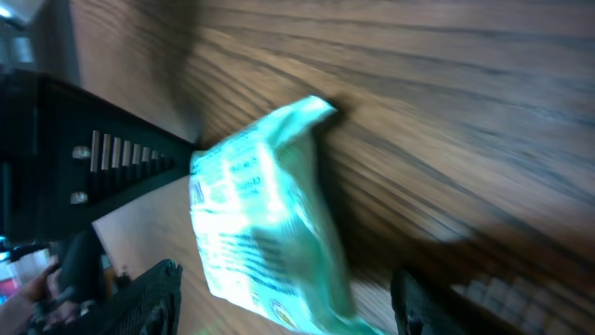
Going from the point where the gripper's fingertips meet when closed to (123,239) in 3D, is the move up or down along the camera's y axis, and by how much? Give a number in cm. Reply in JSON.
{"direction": "down", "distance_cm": 6.2}

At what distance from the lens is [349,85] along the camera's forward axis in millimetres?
97

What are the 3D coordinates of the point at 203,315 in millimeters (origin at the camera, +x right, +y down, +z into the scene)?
(-72, 118, 235)

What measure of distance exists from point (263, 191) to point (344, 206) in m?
0.030

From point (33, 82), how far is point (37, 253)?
2648 millimetres

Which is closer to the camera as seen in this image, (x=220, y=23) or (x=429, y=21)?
(x=429, y=21)

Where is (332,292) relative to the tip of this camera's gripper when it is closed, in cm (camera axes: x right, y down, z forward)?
(1.2, 0.6, 0.3)

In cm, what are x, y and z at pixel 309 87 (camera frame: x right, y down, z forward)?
(0.5, -2.9, 10.9)

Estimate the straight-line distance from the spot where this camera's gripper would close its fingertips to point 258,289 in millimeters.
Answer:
27

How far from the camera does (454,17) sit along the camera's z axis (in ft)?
0.236

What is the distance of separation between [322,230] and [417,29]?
6.4 cm

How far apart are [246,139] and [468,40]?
0.074 metres

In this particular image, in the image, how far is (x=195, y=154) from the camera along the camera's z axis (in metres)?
0.176

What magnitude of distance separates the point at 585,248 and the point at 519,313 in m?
0.023

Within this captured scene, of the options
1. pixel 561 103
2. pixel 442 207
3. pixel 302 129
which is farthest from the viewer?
pixel 302 129

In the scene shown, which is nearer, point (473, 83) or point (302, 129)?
point (473, 83)

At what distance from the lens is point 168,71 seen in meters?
0.190

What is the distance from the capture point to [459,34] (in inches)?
2.83

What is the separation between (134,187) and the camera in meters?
0.153

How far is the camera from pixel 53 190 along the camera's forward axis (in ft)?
0.400

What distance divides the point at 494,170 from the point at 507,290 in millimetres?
31

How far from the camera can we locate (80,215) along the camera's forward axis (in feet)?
0.443

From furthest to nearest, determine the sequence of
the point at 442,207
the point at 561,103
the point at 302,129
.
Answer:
the point at 302,129
the point at 442,207
the point at 561,103

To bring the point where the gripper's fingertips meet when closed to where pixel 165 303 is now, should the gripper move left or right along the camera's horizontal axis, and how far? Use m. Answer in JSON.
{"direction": "left", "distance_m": 0.038}

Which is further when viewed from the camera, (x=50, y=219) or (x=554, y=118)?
(x=50, y=219)

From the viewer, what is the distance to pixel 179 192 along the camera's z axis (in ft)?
0.714

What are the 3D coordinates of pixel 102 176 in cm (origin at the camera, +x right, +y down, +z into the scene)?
(-9.1, 0.5, 14.1)
